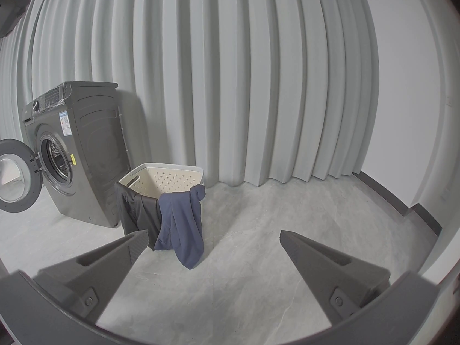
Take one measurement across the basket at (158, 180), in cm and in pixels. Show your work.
Real size ≈ 40.9 cm
Edge pixels: (121, 178), (201, 183)
Apparent size = √((201 - 121)² + (183 - 178)²) = 80 px
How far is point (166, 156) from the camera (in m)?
1.077
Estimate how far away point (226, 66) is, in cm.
81.4
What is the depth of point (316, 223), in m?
0.726
